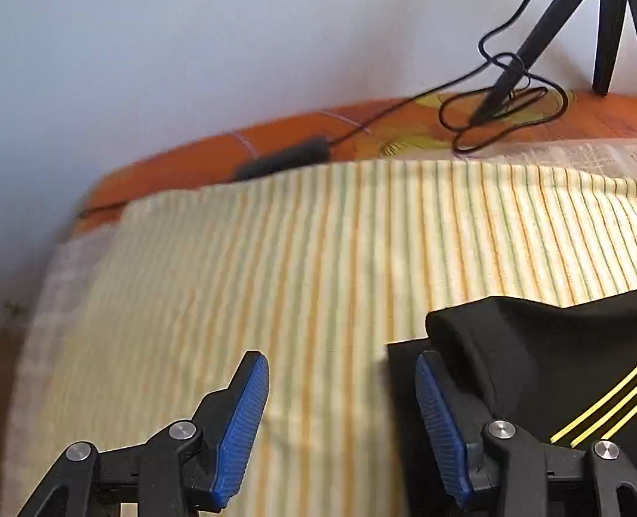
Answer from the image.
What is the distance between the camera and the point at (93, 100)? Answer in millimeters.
261
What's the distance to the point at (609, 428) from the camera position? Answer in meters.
0.100
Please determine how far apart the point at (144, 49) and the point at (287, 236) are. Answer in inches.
7.8
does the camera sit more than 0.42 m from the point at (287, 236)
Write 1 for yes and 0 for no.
0
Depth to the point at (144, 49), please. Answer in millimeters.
232
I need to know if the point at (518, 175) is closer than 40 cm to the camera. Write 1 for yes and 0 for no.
1
